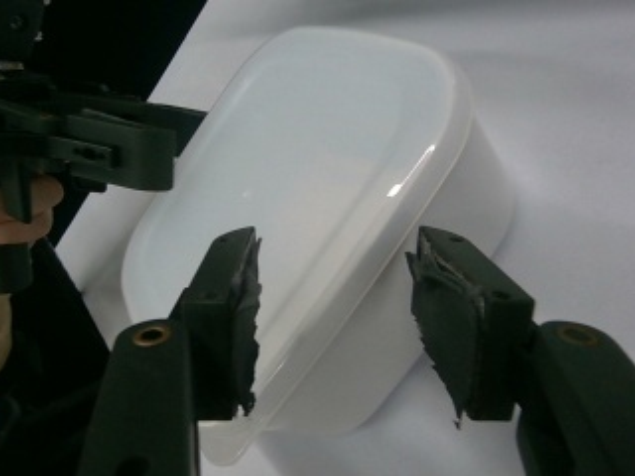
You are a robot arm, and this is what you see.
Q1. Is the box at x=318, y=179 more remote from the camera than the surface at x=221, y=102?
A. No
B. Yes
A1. A

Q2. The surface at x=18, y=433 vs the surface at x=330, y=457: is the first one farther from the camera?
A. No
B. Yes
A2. A

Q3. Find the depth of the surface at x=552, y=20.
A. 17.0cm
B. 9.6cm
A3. A

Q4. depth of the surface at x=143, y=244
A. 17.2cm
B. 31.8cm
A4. A

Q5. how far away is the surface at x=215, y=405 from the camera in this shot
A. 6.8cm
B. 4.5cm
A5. A

